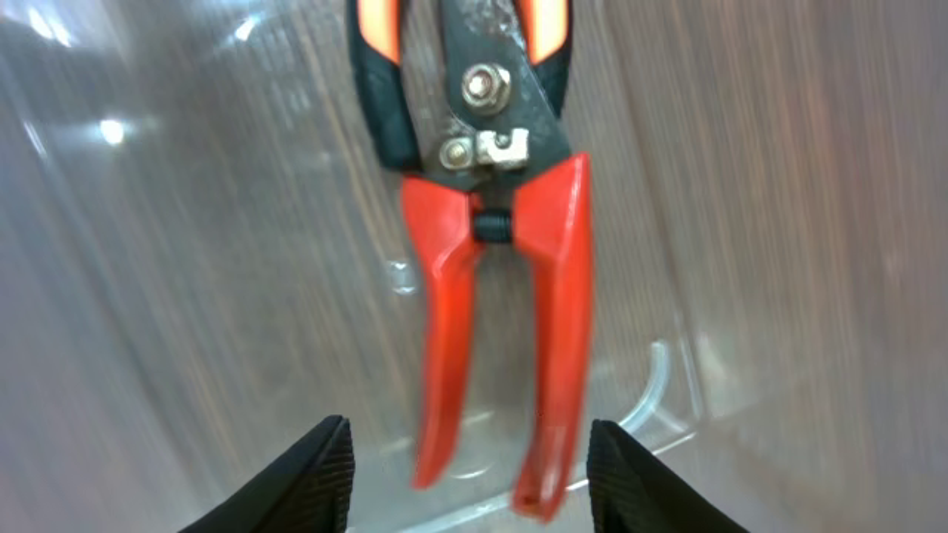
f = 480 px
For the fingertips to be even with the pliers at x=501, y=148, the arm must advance 0.046 metres.
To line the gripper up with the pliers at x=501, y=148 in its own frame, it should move 0.008 metres to the right and 0.048 metres up.
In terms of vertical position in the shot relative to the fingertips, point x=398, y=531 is further down.
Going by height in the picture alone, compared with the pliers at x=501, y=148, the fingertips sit lower.
